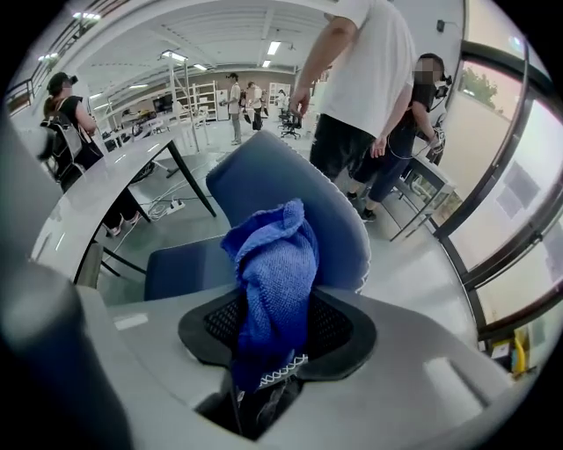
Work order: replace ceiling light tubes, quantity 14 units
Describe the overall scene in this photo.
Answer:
A fisheye view shows a bright indoor workspace with tables, chairs, shelving and ceiling lights. Several people are standing around the room, and tall windows run along the right side. In the foreground, the gripper is at a piece of cloth by a chair.
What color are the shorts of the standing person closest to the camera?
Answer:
The shorts are black.
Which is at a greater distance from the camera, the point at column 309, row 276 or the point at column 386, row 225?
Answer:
the point at column 386, row 225
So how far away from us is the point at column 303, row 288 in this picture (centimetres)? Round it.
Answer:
Maybe 8 cm.
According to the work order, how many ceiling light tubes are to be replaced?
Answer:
The work order calls for 14 units to be replaced.
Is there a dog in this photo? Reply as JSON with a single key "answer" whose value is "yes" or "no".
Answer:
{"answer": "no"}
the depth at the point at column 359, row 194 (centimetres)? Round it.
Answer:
About 153 cm from the camera.
